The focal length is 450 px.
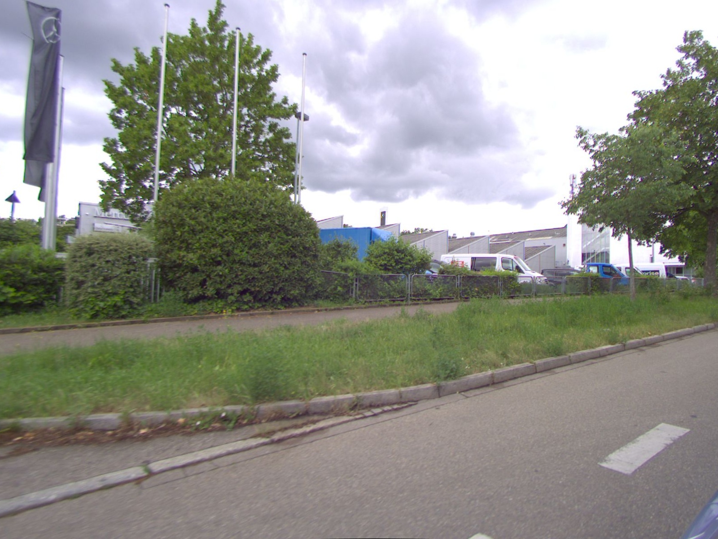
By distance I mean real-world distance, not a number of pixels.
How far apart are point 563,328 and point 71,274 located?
9.83m

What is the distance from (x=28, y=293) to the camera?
9.54 m

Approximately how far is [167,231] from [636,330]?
10.5 meters

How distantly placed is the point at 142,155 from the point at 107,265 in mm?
10925

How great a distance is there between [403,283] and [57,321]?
29.9 ft

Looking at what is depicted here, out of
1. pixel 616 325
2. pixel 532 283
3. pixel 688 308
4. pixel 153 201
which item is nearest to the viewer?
pixel 616 325

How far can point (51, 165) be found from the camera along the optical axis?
15.3 metres

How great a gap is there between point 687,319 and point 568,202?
457cm

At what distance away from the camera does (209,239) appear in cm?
1046

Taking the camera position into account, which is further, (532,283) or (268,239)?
(532,283)

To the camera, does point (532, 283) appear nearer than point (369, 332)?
No

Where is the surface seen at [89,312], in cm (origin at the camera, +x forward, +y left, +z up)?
(913, 537, -83)

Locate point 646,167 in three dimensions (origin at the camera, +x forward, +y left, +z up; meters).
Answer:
(13.17, -8.75, 2.97)

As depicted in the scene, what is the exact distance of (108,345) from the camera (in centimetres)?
562

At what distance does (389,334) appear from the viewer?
307 inches

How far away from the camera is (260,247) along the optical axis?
1112 cm

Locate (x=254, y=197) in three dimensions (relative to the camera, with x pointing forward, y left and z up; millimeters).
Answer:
(11338, 2639, 1752)

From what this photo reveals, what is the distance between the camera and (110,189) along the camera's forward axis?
58.4 feet

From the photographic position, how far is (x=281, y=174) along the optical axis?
19.5 m

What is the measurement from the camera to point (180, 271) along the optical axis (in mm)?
10487

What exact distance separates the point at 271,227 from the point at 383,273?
14.0 feet

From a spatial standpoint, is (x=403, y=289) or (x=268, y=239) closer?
(x=268, y=239)

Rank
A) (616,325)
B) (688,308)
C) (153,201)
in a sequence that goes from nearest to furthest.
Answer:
1. (616,325)
2. (153,201)
3. (688,308)
